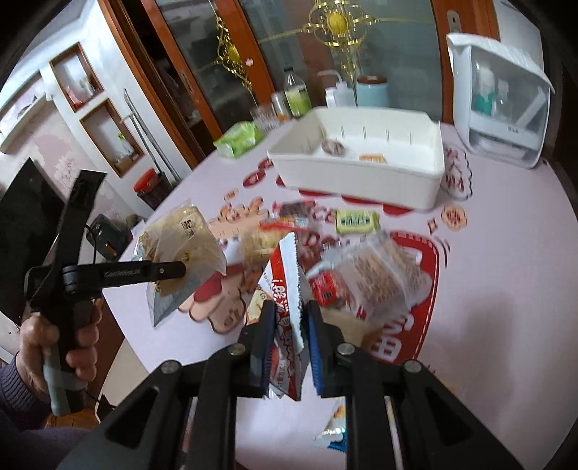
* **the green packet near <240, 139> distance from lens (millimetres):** 618
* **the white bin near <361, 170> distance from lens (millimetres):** 312
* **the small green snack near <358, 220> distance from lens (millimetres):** 327
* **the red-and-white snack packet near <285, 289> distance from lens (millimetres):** 120
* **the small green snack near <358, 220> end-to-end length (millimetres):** 70
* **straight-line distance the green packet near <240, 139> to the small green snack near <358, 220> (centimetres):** 49.0
